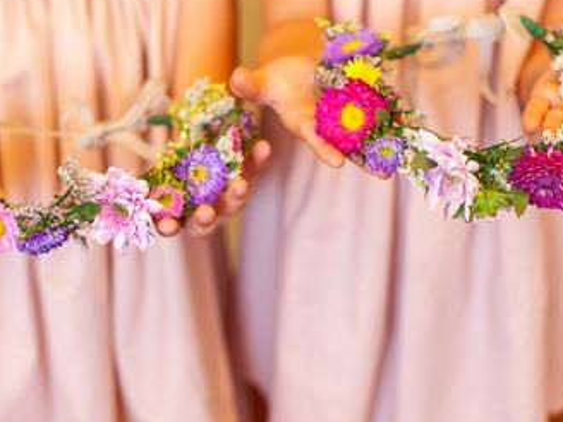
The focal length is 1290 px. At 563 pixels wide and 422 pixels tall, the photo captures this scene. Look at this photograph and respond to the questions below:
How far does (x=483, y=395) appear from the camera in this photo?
1413 millimetres

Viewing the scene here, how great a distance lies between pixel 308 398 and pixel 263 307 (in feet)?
0.50

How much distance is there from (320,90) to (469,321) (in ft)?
1.20

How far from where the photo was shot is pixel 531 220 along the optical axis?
1.33m

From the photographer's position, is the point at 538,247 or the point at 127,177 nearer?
the point at 127,177

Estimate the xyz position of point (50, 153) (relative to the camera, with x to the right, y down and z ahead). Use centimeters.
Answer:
(-23, -6, 129)

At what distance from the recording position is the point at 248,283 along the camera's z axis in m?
1.52

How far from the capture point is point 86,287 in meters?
1.29

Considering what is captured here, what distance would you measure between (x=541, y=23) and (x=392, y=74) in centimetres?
21

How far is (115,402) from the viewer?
54.1 inches

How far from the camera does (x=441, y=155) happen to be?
1034 mm

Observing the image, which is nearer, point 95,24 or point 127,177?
point 127,177

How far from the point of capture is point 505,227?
1331 millimetres

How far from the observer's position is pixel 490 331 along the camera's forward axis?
140cm

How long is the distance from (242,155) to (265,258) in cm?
35

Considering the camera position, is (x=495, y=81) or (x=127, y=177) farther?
(x=495, y=81)

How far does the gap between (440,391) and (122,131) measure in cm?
45

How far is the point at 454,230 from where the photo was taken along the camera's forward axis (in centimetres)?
133

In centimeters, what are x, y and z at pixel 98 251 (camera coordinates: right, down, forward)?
(-18, 4, 129)

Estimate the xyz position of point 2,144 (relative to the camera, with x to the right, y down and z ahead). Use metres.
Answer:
(-0.28, -0.07, 1.29)

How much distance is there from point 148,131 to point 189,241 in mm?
126
